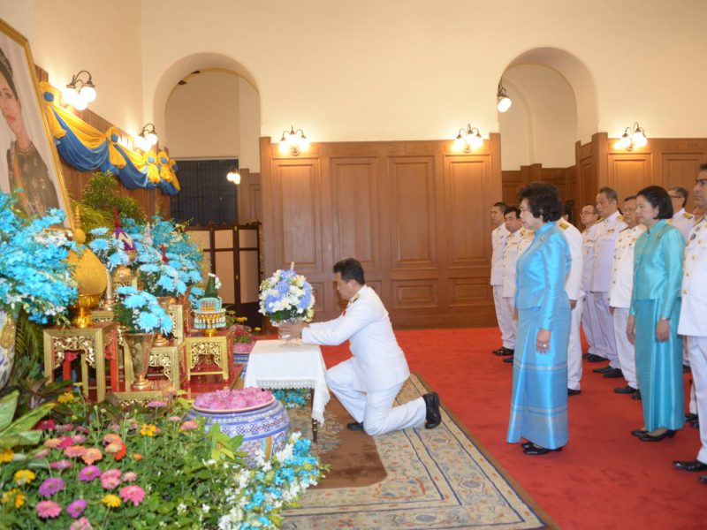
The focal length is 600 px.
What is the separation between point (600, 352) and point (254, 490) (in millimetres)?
5369

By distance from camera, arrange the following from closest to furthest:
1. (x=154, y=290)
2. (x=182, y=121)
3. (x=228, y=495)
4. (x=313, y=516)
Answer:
(x=228, y=495), (x=313, y=516), (x=154, y=290), (x=182, y=121)

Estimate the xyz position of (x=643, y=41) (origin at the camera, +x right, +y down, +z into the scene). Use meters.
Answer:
(4.71, -3.63, 9.80)

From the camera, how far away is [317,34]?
31.1ft

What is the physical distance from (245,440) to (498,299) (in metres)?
4.88

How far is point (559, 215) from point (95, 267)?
3.06m

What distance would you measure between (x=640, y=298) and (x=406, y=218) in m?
5.88

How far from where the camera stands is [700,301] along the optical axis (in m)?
3.38

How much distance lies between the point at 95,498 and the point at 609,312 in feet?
18.0

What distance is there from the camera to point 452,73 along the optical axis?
9617 millimetres

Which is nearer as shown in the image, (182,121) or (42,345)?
(42,345)

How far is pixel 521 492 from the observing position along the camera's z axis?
10.4 feet

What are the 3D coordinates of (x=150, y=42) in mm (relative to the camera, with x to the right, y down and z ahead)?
(-3101, -3399, 9234)

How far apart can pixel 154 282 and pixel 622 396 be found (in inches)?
162

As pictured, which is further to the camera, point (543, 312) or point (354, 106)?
point (354, 106)

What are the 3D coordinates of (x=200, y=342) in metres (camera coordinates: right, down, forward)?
(-1.25, 0.63, 4.91)

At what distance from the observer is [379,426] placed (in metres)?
4.12

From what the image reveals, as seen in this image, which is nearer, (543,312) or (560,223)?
(543,312)

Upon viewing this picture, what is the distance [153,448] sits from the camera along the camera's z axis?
7.66 ft

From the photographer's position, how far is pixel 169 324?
396cm

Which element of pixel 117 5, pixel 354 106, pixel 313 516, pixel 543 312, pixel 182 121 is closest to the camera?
pixel 313 516

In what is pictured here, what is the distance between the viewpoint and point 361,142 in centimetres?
954

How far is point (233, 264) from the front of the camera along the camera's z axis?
10820 mm
